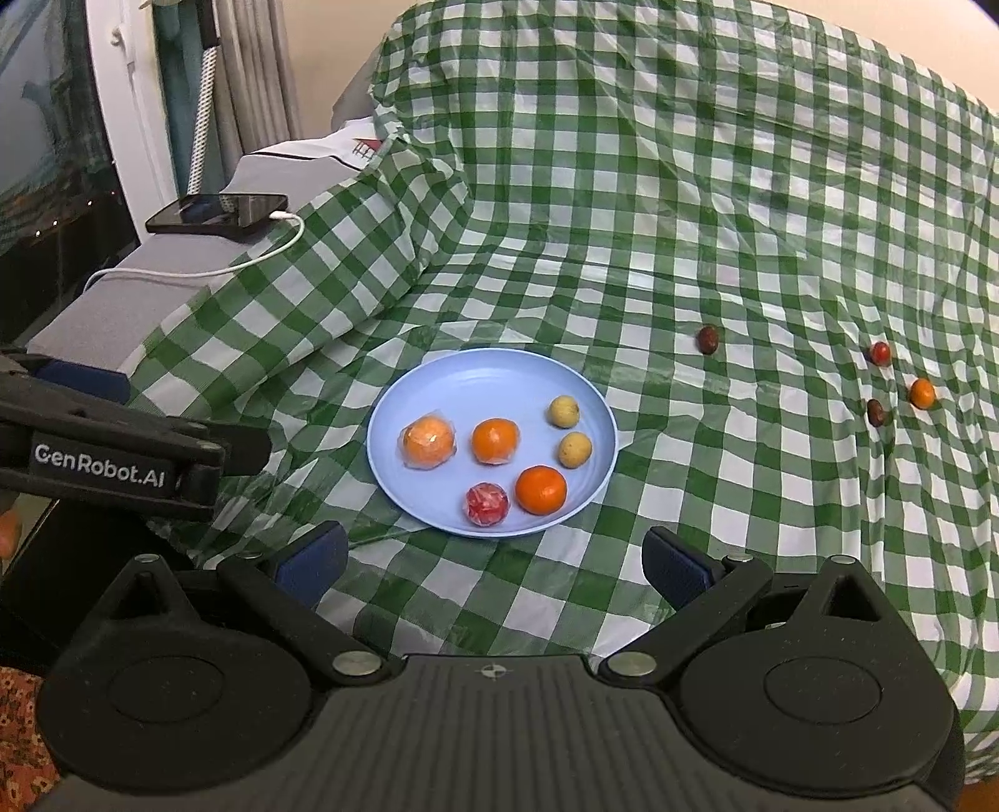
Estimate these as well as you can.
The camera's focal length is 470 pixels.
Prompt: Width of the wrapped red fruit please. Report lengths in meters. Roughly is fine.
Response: To grasp the wrapped red fruit, the gripper must open about 0.03 m.

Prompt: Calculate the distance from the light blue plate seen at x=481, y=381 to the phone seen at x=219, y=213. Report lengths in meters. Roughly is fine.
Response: In the real scene, the light blue plate and the phone are separated by 0.32 m, point to point.

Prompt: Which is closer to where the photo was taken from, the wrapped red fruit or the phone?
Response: In this photo, of the wrapped red fruit and the phone, the one closer to the camera is the wrapped red fruit.

